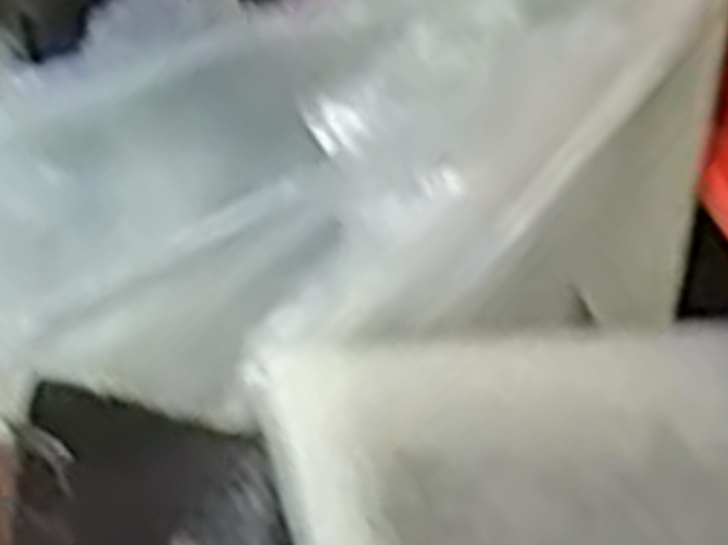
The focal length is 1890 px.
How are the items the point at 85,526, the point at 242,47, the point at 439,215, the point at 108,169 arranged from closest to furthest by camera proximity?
the point at 85,526
the point at 439,215
the point at 242,47
the point at 108,169

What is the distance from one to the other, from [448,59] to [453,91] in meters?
0.017

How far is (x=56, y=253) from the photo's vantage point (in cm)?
125.5

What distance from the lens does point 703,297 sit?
0.989 meters

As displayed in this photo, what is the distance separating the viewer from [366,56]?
932 mm

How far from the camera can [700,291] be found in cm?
98.9

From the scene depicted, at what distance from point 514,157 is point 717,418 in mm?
159

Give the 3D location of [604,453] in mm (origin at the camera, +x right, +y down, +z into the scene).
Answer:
(110, 83, 865)

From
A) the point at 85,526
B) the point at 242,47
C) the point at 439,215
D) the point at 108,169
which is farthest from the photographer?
the point at 108,169

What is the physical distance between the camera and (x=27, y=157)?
1.234 m

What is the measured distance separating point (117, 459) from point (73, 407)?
3.6 centimetres

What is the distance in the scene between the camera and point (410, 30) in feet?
2.991

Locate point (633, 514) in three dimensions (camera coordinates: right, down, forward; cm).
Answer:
(11.4, 10.2, 80.2)

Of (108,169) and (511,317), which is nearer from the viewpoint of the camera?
(511,317)

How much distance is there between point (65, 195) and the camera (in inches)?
48.54

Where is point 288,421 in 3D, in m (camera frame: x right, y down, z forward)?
(-0.037, 0.072, 0.910)

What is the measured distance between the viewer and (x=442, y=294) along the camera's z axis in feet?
3.116

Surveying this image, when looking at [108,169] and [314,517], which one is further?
[108,169]

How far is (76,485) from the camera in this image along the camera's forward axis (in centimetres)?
82.3

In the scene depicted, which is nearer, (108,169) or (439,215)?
(439,215)

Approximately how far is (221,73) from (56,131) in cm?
17.5

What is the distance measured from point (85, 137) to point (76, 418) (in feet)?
1.313

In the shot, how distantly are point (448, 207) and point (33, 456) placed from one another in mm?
240
